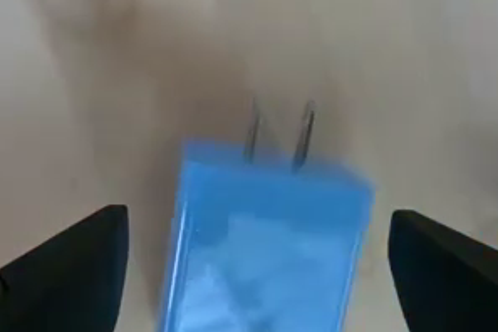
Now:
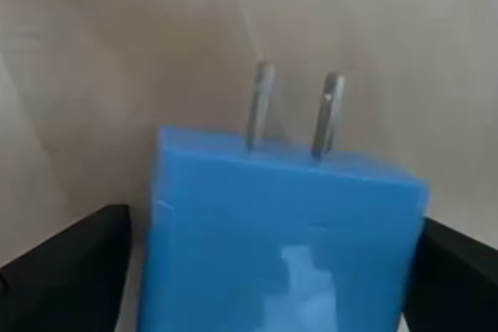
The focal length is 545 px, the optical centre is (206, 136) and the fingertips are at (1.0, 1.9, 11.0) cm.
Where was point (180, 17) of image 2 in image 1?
[195, 58]
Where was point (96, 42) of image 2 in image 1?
[132, 75]
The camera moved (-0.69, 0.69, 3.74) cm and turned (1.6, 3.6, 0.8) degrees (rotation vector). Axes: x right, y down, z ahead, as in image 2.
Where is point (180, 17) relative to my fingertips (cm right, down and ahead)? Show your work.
Same point in image 1: (195, 58)
Lens distortion: small
Without the rotation = (195, 58) rotated by (-1.6, -3.6, -0.8) degrees = (160, 74)
Shift in y = 74 - 17 = 57 px
Pixels from centre = 74 - 136 = -62 px
Depth = (focal length × move down - pixels from centre × move ahead) / shift = (545 × 0.69 - (-62) × 3.74) / 57 = (376.05 - (-231.88)) / 57 = 607.93 / 57 = 10.7 cm
Right of the camera = (x - centre x) × depth / focal length = (180 - 206) × 10.7 / 545 = -0.5 cm
Down from the camera = (y - centre y) × depth / focal length = (17 - 136) × 10.7 / 545 = -2.3 cm
From the fingertips = (right, down, depth) - fingertips = (-0.5, -2.3, 10.7) - (1.0, 1.9, 11.0) = (-1.5, -4.2, -0.3) cm
Between the fingers? no
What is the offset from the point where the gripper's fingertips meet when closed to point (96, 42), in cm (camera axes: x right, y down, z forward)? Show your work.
Same point in image 1: (132, 75)
Lens distortion: small
Without the rotation = (132, 75) rotated by (-1.6, -3.6, -0.8) degrees = (96, 91)
Shift in y = 91 - 42 = 49 px
Pixels from centre = 91 - 136 = -45 px
Depth = (focal length × move down - pixels from centre × move ahead) / shift = (545 × 0.69 - (-45) × 3.74) / 49 = (376.05 - (-168.3)) / 49 = 544.35 / 49 = 11.1 cm
Right of the camera = (x - centre x) × depth / focal length = (96 - 206) × 11.1 / 545 = -2.2 cm
Down from the camera = (y - centre y) × depth / focal length = (42 - 136) × 11.1 / 545 = -1.9 cm
From the fingertips = (right, down, depth) - fingertips = (-2.2, -1.9, 11.1) - (1.0, 1.9, 11.0) = (-3.2, -3.8, 0.1) cm
Between the fingers? no
